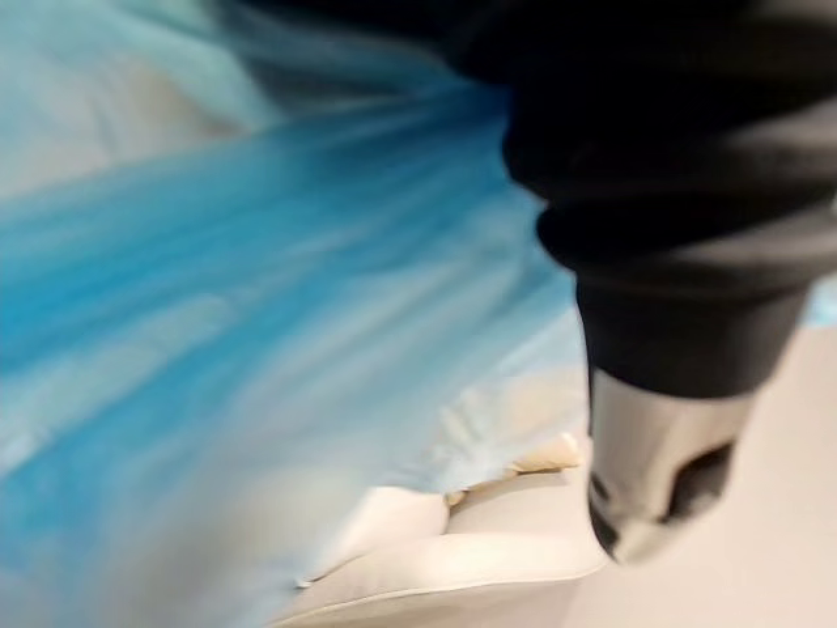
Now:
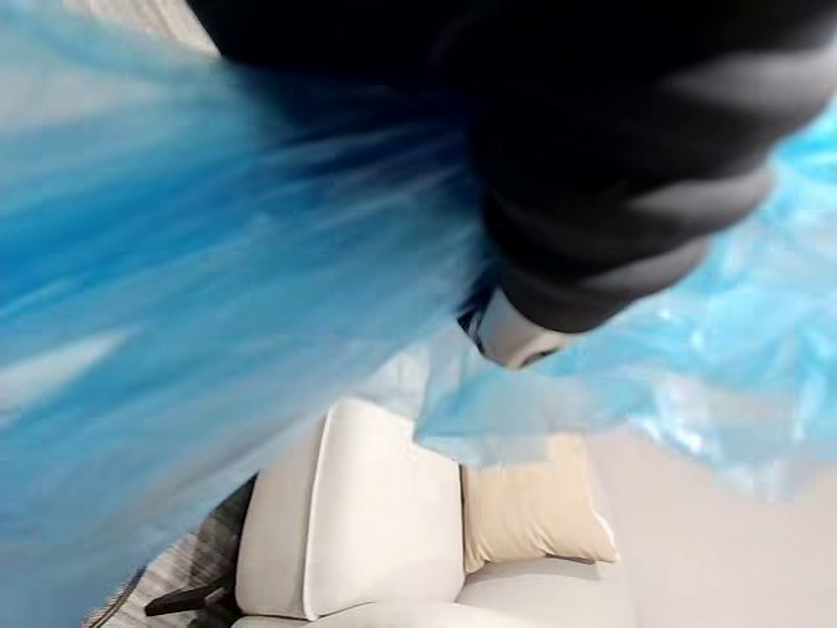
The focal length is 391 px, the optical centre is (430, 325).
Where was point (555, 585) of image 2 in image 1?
[530, 498]
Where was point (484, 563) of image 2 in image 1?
[464, 493]
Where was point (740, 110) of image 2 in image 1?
on the gripper
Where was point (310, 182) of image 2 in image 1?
moved
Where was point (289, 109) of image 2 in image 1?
moved
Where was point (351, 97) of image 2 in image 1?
moved
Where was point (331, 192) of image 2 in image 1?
moved
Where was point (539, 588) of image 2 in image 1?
[516, 503]
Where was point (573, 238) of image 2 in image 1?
on the gripper
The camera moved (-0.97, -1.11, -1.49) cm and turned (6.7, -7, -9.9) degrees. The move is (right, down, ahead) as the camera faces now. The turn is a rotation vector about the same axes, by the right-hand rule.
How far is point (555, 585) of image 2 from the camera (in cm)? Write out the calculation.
In image 1: (530, 498)
Lens distortion: small
With the camera's turn undone = (530, 498) rotated by (-6.7, 7, 9.9) degrees = (552, 585)
Shift in x = 552 - 555 = -3 px, too small to triangulate
Estimated depth ≈ 83.9 cm
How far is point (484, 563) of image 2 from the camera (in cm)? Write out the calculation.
In image 1: (464, 493)
Lens distortion: small
With the camera's turn undone = (464, 493) rotated by (-6.7, 7, 9.9) degrees = (480, 561)
Shift in x = 480 - 484 = -4 px, too small to triangulate
Estimated depth ≈ 86.6 cm
